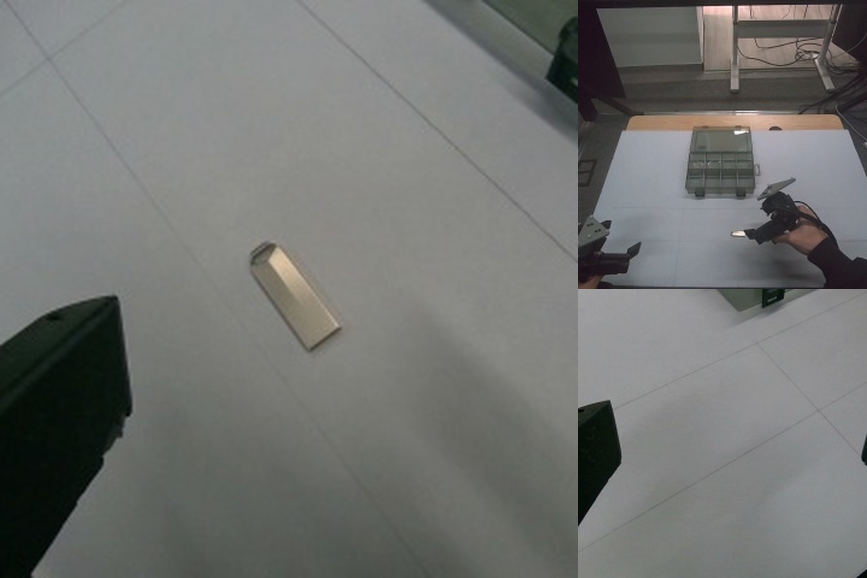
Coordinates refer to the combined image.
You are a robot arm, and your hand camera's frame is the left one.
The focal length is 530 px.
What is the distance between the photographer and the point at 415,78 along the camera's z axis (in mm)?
182

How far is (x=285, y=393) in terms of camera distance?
0.16 metres

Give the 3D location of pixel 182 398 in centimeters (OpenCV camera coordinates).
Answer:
(-3.4, 3.5, 17.1)

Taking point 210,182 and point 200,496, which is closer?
point 200,496

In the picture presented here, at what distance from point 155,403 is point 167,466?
2.0 cm

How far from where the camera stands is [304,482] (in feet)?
0.51

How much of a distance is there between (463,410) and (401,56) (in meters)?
0.13

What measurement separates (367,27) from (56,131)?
128mm

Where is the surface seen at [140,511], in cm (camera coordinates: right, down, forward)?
(-4.5, 6.8, 16.4)

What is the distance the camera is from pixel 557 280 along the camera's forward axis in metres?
0.15

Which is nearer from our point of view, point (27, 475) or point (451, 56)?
point (27, 475)

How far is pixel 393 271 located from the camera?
165mm

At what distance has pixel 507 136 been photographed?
16.8 centimetres

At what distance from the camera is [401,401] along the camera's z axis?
0.504 ft

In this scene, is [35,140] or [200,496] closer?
[200,496]

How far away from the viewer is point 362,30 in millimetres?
194

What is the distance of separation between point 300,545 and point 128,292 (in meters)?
0.10
